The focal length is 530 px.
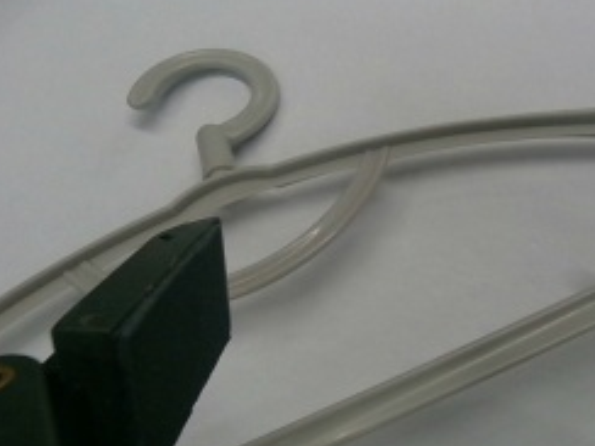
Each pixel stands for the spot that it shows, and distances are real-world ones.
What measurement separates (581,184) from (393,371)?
0.321ft

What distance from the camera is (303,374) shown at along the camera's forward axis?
176mm

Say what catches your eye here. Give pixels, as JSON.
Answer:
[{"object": "hanger", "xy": [501, 135]}]

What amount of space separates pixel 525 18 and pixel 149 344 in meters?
0.227

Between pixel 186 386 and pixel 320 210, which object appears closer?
pixel 186 386

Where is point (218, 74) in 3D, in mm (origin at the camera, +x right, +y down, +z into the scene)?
(-36, -70, 258)

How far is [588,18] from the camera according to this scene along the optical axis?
0.220 metres

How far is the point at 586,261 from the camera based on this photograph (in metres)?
0.168

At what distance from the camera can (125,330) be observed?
0.225 ft

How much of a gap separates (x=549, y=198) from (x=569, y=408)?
2.93 inches

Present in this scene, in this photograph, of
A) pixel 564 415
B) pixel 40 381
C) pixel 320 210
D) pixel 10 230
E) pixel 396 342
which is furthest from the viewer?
pixel 10 230

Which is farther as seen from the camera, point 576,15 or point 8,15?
point 8,15

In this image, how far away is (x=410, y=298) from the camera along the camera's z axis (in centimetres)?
17.9

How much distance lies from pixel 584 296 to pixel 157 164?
6.96 inches

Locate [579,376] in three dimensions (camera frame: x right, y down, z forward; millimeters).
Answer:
(87, 48, 152)

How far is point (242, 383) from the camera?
0.180 meters

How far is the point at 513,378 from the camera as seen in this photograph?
0.157 m

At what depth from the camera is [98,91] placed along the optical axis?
27.1 cm
